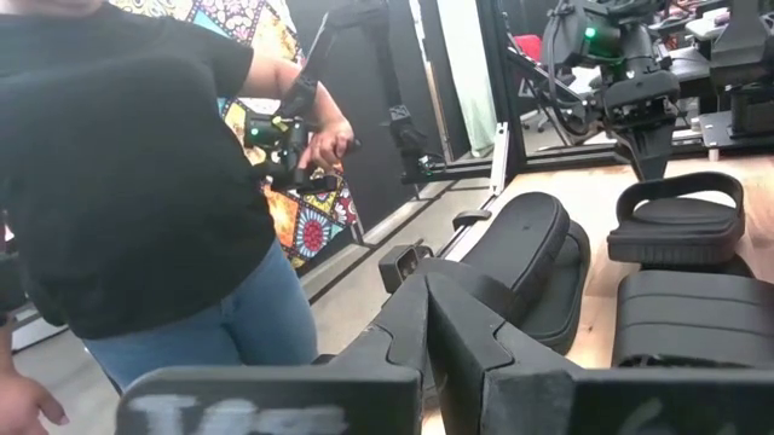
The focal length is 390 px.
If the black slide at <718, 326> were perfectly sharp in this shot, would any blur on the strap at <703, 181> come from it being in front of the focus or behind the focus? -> behind the focus
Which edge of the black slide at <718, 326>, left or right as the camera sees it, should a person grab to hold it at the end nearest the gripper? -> left
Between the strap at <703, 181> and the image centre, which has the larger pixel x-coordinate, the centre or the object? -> the object
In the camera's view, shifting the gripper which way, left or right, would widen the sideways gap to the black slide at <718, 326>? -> left
